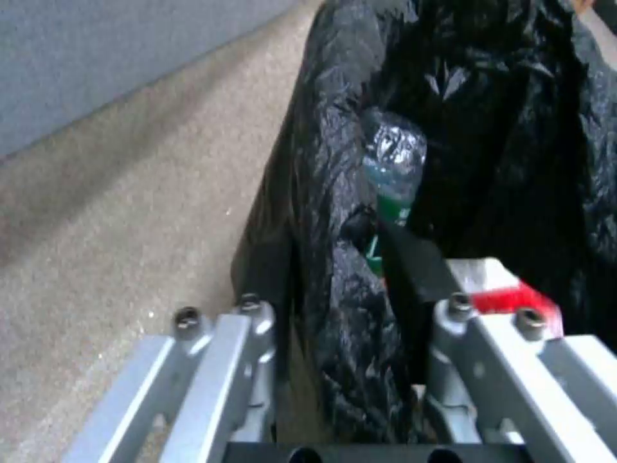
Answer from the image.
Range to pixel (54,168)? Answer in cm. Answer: 31.9
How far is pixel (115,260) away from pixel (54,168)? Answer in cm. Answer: 9.5
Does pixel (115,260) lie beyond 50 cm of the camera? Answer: no
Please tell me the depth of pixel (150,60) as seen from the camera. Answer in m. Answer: 0.350
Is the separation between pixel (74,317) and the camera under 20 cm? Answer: no
